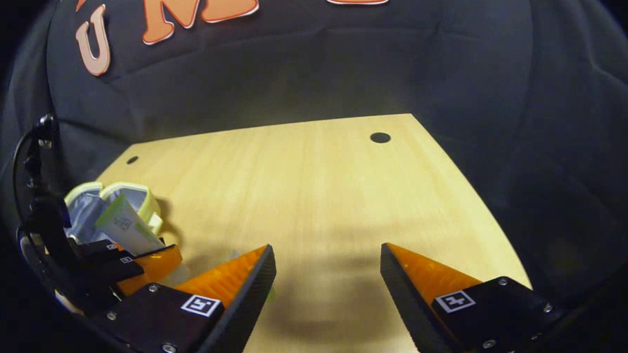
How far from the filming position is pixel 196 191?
466mm

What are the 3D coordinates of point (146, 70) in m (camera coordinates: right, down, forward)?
(-0.527, -0.348, 0.477)

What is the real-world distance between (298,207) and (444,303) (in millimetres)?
344

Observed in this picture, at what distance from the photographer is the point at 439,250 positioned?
0.29m

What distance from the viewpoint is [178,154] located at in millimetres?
620

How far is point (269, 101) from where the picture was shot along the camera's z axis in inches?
24.26

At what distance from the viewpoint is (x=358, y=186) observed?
1.398 ft

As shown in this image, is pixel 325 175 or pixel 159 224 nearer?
pixel 159 224

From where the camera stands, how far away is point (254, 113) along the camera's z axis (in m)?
0.65

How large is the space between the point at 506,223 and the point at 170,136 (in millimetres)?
1282

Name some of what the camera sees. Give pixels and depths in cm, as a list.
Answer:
- open suitcase (145, 203): 35.3 cm

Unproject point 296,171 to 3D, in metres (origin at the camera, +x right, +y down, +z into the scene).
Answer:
(-0.038, -0.012, 0.487)

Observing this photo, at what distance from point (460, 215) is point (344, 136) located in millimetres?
367

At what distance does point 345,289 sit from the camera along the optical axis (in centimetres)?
27.1

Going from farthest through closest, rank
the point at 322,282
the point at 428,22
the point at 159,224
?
1. the point at 428,22
2. the point at 159,224
3. the point at 322,282

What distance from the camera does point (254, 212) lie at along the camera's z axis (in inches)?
15.91

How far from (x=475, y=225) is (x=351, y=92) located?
50.4 centimetres
